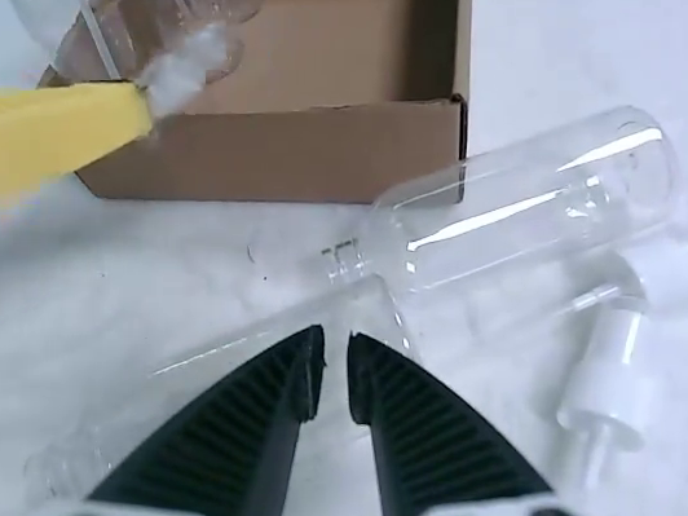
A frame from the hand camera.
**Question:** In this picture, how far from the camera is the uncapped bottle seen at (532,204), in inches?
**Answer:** 8.7in

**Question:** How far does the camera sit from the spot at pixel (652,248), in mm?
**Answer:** 187mm

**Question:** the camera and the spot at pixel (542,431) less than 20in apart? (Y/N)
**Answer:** Y

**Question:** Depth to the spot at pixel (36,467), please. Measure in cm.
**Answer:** 18.9cm

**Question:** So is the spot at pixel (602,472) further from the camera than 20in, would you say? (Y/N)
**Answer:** N

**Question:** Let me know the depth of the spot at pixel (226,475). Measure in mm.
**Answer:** 89mm

